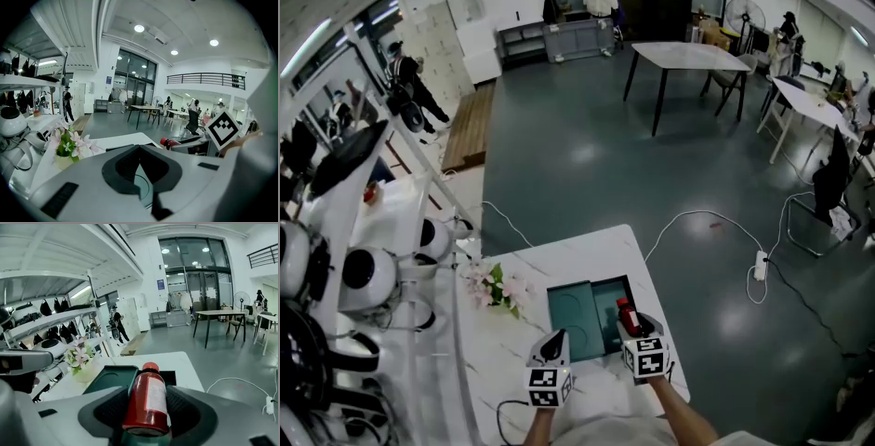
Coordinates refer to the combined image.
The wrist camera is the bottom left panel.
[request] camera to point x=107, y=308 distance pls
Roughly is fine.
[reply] Approximately 5.0 m.
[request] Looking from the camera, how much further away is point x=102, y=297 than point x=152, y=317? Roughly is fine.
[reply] Point x=102, y=297 is farther by 0.7 m.
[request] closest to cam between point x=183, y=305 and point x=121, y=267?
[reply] Point x=121, y=267 is nearer the lens.
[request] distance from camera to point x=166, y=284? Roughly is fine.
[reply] Somewhere near 3.6 m.
